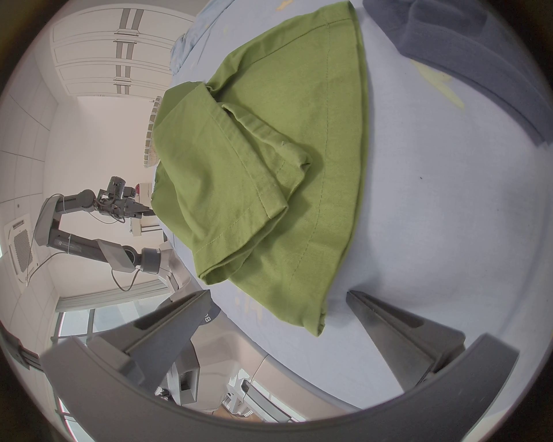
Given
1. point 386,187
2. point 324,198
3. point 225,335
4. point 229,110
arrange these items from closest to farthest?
point 386,187, point 324,198, point 229,110, point 225,335

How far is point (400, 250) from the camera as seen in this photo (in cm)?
5.7

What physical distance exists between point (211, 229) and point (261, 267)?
0.184ft

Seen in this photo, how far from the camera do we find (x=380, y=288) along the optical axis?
0.064m

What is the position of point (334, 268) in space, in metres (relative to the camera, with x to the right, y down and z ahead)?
(0.031, 0.026, 0.076)

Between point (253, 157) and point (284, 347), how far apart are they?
16.8 centimetres

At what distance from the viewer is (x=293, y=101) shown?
0.087 meters

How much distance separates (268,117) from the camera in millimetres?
103

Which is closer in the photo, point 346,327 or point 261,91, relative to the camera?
point 346,327

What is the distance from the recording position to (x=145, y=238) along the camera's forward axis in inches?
99.00

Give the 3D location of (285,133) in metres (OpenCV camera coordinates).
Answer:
(0.006, -0.061, 0.094)

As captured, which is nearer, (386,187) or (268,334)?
(386,187)

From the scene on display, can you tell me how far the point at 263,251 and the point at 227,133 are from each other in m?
0.111

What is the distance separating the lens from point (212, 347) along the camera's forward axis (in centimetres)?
17.1

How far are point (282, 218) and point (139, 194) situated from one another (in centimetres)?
333.0

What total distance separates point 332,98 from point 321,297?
4.55 inches

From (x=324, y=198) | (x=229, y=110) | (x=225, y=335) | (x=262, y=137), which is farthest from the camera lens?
(x=225, y=335)

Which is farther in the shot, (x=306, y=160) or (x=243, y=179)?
(x=243, y=179)

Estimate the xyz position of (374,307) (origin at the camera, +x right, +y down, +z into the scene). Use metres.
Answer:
(0.049, 0.043, 0.061)

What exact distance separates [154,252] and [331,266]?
0.546 m

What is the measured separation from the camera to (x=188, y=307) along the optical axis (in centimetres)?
6.4

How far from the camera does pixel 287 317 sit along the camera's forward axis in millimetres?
93

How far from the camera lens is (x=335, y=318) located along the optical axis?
82 millimetres
